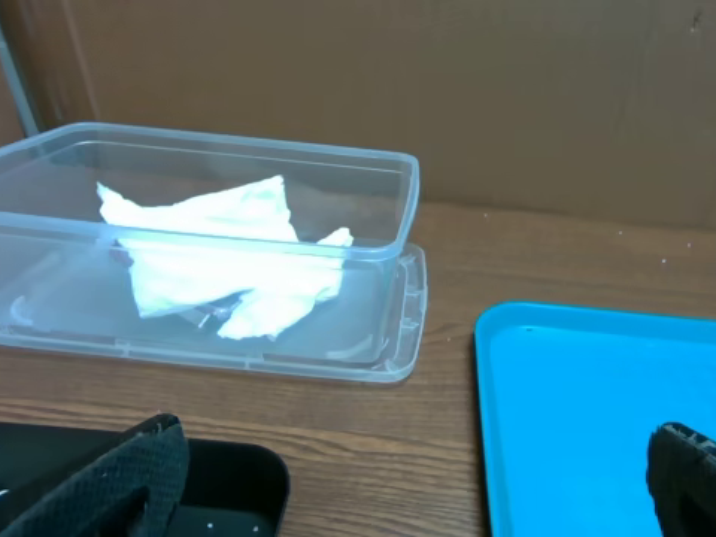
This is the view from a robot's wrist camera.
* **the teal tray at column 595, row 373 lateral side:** Right.
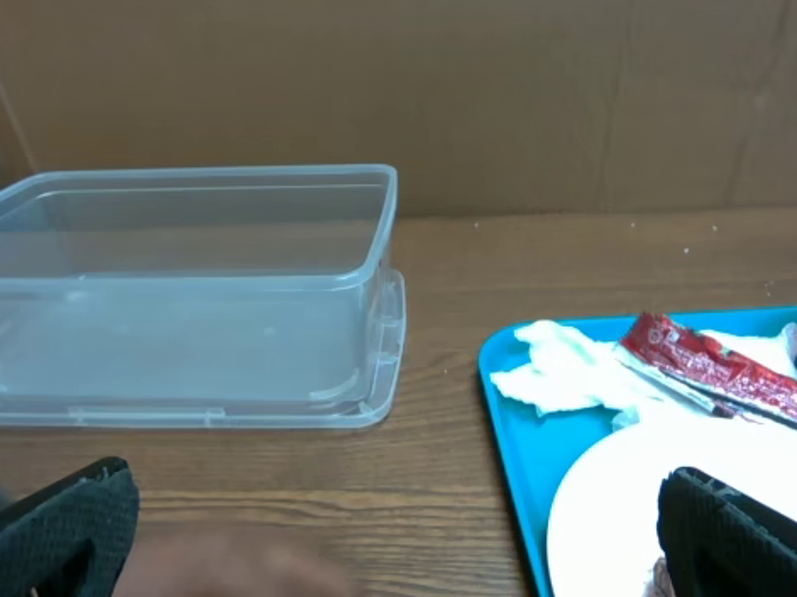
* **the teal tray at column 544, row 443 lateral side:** Right.
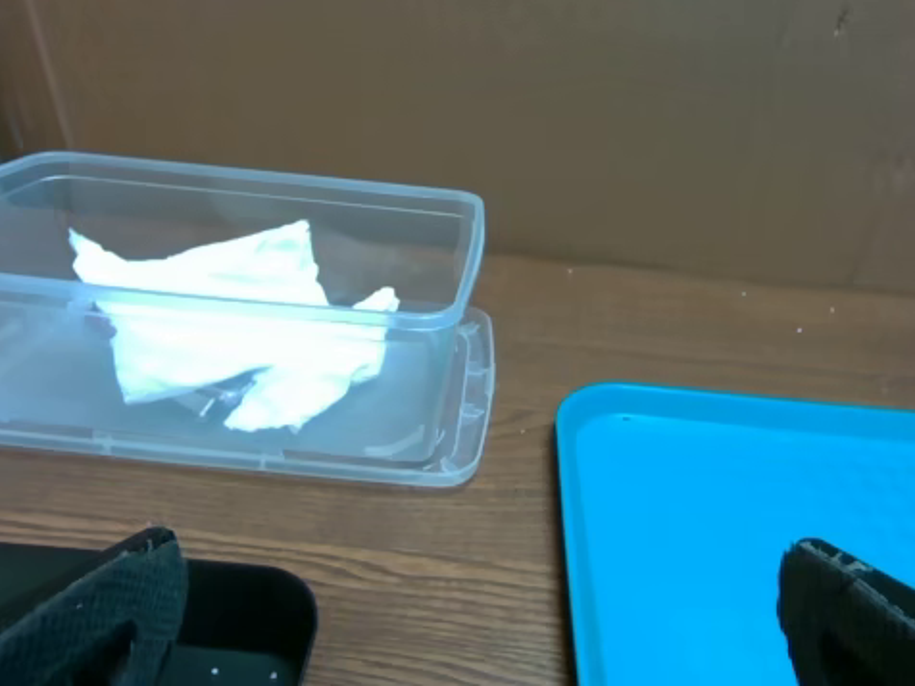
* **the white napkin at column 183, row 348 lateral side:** Left.
